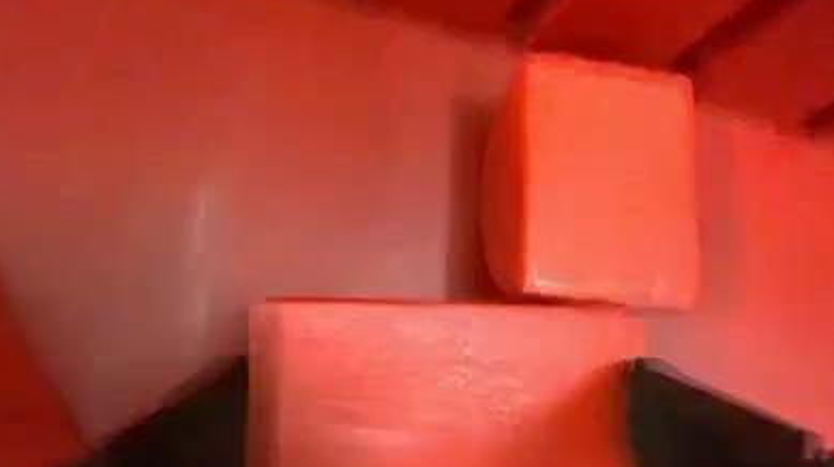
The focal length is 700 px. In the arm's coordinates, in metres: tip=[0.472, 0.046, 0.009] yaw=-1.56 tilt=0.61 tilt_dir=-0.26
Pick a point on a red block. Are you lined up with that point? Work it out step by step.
Red block: at (438, 420)
Going straight down, the gripper lands at: (438, 389)
Gap right in the image ≈ -0.004 m
Gap up in the image ≈ -0.005 m
Image right, in the arm's axes = (cos(yaw), sin(yaw)) = (cos(-1.56), sin(-1.56)) = (0.011, -1.000)
Image up, in the arm's axes = (-sin(yaw), cos(yaw)) = (1.000, 0.011)
Move = gap right · image right + gap up · image up = -0.004 · (0.011, -1.000) + (-0.005) · (1.000, 0.011) = (-0.005, 0.004) m
New position = tip + move = (0.472, 0.046) + (-0.005, 0.004) = (0.467, 0.050) m
Length of the move = √((-0.005)² + 0.004²) = 0.006 m
Lined up (within 0.02 m)? 0.006 < 0.02, so yes
